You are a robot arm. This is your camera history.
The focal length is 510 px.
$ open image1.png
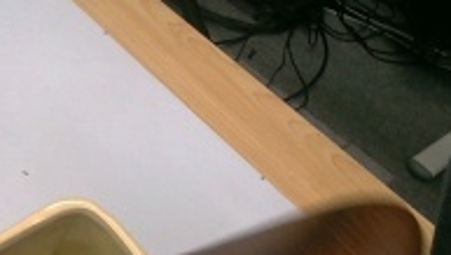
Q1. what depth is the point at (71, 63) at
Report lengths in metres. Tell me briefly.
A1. Depth: 0.43 m.

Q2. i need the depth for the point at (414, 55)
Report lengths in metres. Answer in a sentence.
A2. It's 1.83 m away.

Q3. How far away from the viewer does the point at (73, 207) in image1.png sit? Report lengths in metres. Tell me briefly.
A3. 0.21 m or so.

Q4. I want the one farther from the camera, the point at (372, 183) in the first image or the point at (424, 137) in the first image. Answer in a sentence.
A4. That's the point at (424, 137) in the first image.

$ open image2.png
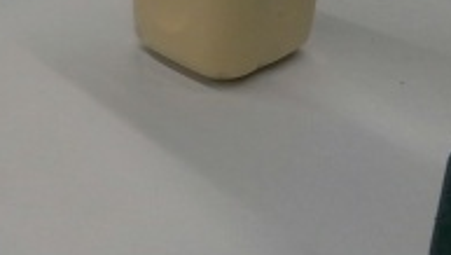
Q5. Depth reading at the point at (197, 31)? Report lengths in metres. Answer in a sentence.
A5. That's 0.25 m.

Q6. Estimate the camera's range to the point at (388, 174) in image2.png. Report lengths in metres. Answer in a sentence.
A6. That's 0.22 m.

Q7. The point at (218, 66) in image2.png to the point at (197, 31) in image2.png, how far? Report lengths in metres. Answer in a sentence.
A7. It comes to 0.02 m.

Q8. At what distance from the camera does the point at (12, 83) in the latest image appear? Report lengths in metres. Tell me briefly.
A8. 0.26 m, roughly.

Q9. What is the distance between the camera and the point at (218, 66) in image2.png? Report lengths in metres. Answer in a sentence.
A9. It's about 0.26 m away.

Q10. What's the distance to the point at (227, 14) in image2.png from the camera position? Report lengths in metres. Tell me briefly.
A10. Maybe 0.24 m.

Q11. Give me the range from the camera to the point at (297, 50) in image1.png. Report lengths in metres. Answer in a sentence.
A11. The camera is 1.74 m from the point at (297, 50) in image1.png.

